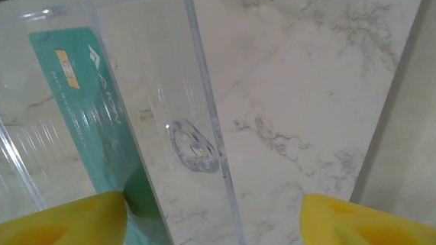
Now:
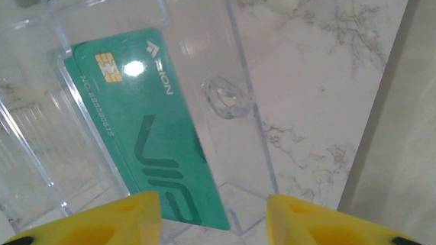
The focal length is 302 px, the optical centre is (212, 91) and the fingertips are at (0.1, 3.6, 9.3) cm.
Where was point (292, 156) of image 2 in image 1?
[298, 164]
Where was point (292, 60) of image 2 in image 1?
[300, 63]
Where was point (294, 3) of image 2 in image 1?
[303, 2]
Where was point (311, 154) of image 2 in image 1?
[318, 161]
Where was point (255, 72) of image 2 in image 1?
[258, 76]
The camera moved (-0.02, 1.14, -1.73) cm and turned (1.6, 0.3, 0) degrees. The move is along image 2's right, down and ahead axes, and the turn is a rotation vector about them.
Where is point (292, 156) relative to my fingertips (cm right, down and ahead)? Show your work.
In image 1: (298, 164)
Lens distortion: small
With the camera's turn undone = (298, 164) rotated by (-1.6, -0.3, 0) degrees = (297, 173)
Disparity in y = 173 - 156 = 17 px
Pixels from centre = 173 - 91 = 82 px
Depth = (focal length * move down - pixels from centre * move ahead) / disparity = (302 * 1.14 - 82 * (-1.73)) / 17 = (344.28 - (-141.86)) / 17 = 486.14 / 17 = 28.6 cm
Right of the camera = (x - centre x) * depth / focal length = (292 - 212) * 28.6 / 302 = 7.6 cm
Down from the camera = (y - centre y) * depth / focal length = (156 - 91) * 28.6 / 302 = 6.2 cm
From the fingertips = (right, down, depth) - fingertips = (7.6, 6.2, 28.6) - (0.1, 3.6, 9.3) = (7.5, 2.6, 19.3) cm
Would the fingertips close on that exact spot? no
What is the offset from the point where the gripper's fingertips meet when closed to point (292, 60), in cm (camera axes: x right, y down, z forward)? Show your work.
In image 1: (300, 63)
Lens distortion: small
With the camera's turn undone = (300, 63) rotated by (-1.6, -0.3, 0) degrees = (298, 72)
Disparity in y = 72 - 60 = 12 px
Pixels from centre = 72 - 91 = -19 px
Depth = (focal length * move down - pixels from centre * move ahead) / disparity = (302 * 1.14 - (-19) * (-1.73)) / 12 = (344.28 - 32.87) / 12 = 311.41 / 12 = 26.0 cm
Right of the camera = (x - centre x) * depth / focal length = (292 - 212) * 26.0 / 302 = 6.9 cm
Down from the camera = (y - centre y) * depth / focal length = (60 - 91) * 26.0 / 302 = -2.7 cm
From the fingertips = (right, down, depth) - fingertips = (6.9, -2.7, 26.0) - (0.1, 3.6, 9.3) = (6.8, -6.3, 16.7) cm
Would the fingertips close on that exact spot? no
